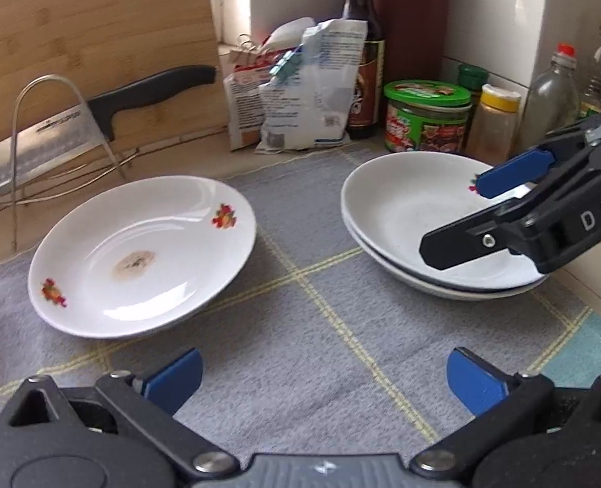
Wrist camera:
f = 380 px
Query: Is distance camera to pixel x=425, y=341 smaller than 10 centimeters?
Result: Nope.
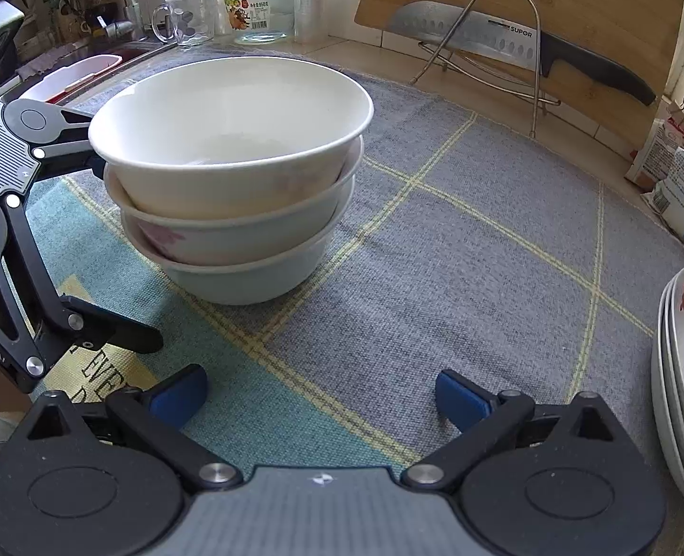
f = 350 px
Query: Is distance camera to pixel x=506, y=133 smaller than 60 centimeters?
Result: Yep.
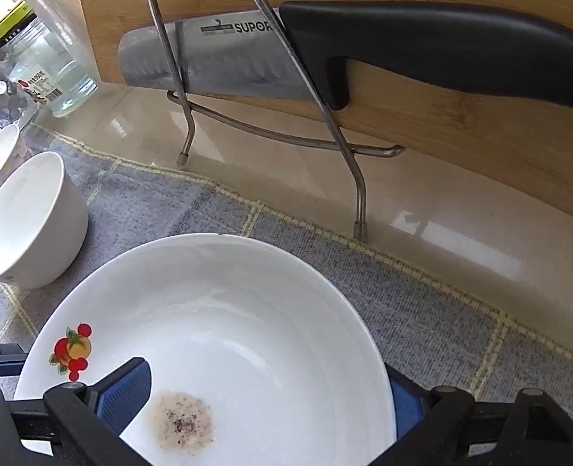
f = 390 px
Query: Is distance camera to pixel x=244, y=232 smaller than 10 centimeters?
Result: Nope.
